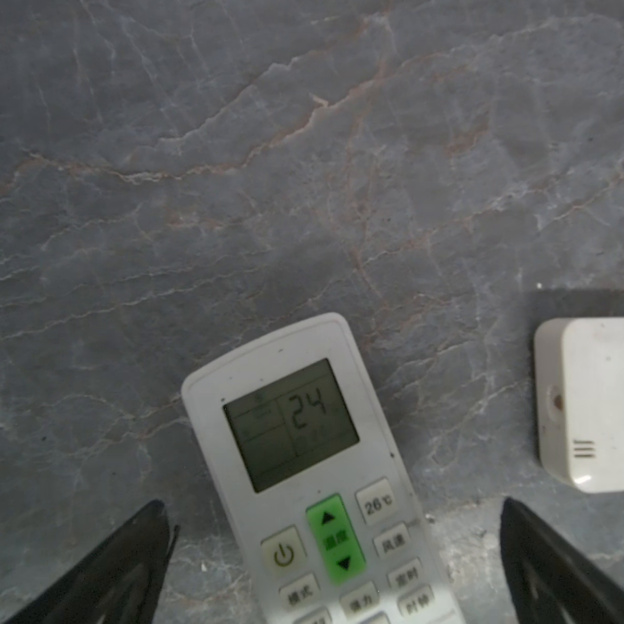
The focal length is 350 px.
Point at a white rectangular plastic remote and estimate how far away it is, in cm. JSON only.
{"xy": [303, 458], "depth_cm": 10.7}
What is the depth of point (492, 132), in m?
0.14
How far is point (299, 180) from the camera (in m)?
0.13
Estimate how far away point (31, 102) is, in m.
0.12
